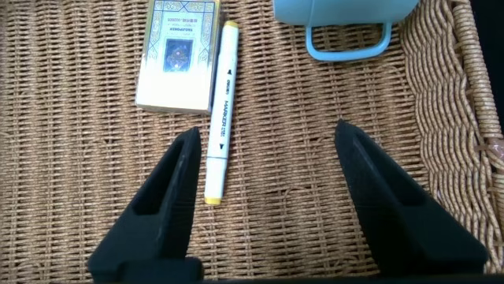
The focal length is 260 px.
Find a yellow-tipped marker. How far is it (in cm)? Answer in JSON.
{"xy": [220, 110], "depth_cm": 20.9}
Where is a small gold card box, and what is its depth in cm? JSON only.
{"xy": [177, 54], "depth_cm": 20.8}
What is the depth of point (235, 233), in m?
0.211
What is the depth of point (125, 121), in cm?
22.7
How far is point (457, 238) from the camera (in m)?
0.065
